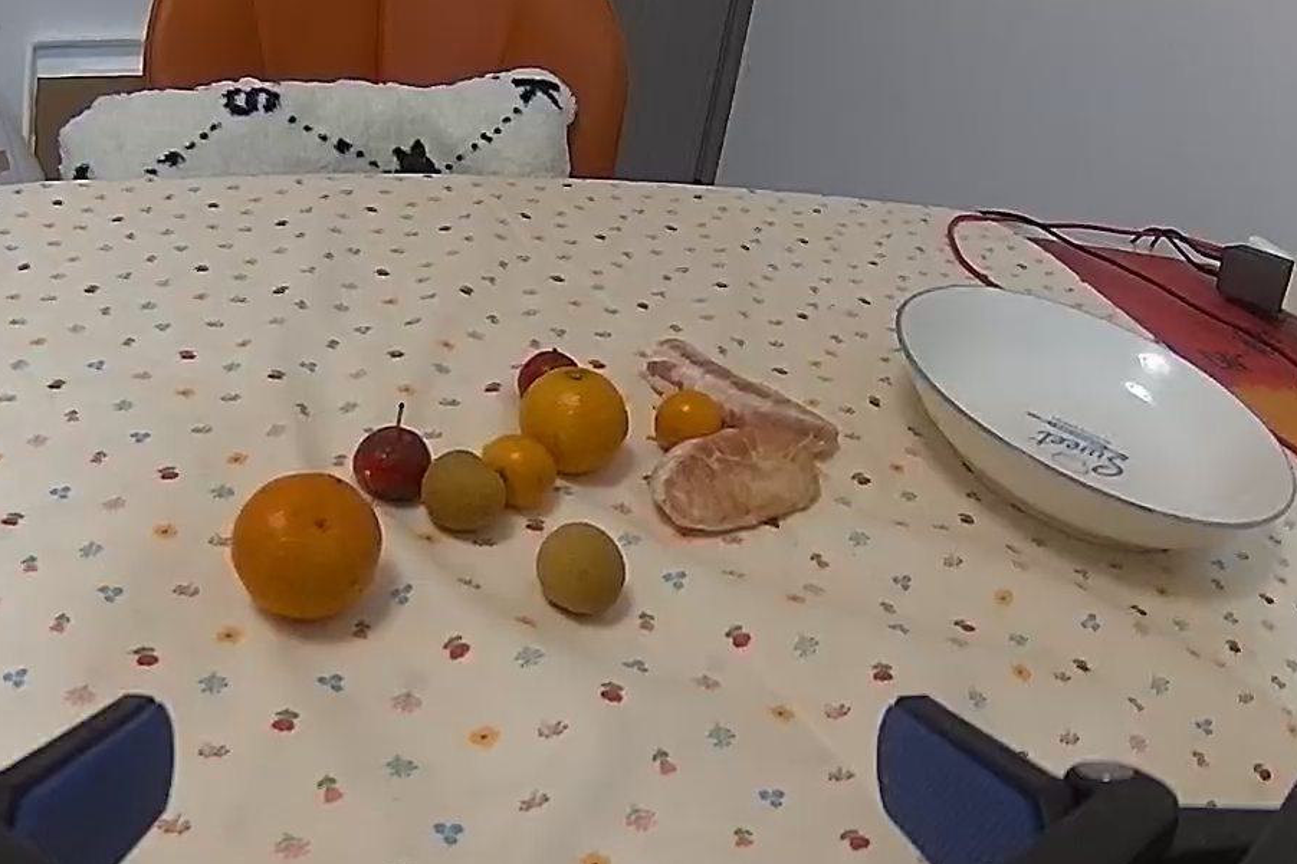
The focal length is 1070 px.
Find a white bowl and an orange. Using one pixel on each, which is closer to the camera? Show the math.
White bowl: at (1099, 429), depth ≈ 48.4 cm
Orange: at (308, 538), depth ≈ 29.2 cm
Comparison: 29.2 < 48.4
Answer: orange
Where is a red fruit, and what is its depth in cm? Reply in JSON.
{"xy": [396, 455], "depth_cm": 35.7}
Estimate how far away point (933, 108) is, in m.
1.54
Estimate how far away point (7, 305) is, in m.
0.44
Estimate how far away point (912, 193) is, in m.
1.61
